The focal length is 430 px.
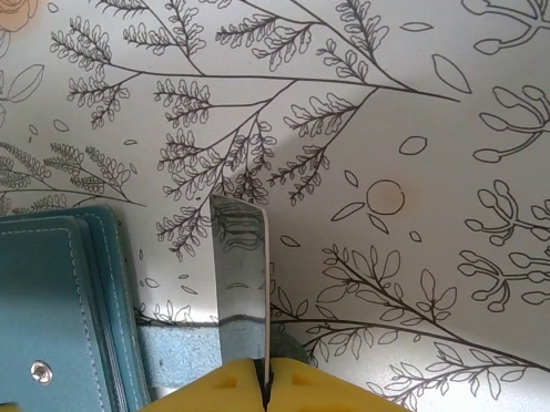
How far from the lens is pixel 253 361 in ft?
0.28

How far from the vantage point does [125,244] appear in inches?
5.49

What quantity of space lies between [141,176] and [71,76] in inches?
1.60

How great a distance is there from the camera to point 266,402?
0.07 m

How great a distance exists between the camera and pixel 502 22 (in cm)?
9.3

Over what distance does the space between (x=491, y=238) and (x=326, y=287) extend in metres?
0.04

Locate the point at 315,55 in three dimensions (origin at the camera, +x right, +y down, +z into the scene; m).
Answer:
(0.010, -0.037, 0.108)

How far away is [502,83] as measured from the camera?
0.309ft

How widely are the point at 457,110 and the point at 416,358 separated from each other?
6.1cm

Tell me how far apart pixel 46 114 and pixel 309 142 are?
9.3 centimetres

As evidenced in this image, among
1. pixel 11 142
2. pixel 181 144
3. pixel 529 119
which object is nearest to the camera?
pixel 529 119

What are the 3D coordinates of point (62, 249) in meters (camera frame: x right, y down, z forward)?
(-0.065, 0.013, 0.130)

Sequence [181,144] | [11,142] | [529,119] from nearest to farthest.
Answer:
[529,119] → [181,144] → [11,142]

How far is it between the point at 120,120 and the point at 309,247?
7.0 centimetres

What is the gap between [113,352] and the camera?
0.13 metres

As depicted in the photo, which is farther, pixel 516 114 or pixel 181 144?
pixel 181 144

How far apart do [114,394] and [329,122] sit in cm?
10.8

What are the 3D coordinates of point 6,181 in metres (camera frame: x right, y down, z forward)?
(-0.100, -0.009, 0.156)

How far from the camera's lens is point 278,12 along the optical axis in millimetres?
110

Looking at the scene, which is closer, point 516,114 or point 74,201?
point 516,114

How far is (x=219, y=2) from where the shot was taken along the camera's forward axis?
115 millimetres

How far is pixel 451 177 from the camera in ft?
0.33
